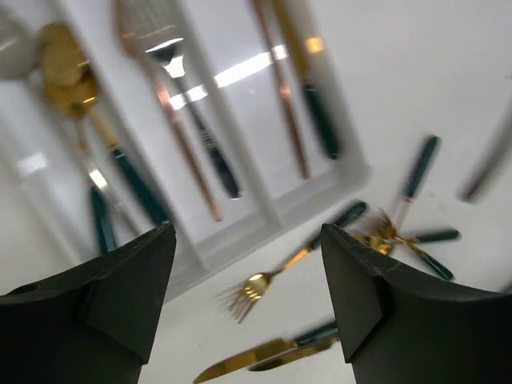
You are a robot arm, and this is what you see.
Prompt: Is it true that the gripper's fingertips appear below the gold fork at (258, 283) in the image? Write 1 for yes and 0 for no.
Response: 0.

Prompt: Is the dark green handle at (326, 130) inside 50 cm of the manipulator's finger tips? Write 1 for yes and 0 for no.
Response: 1

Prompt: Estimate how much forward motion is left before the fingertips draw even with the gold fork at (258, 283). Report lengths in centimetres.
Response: 5.4 cm.

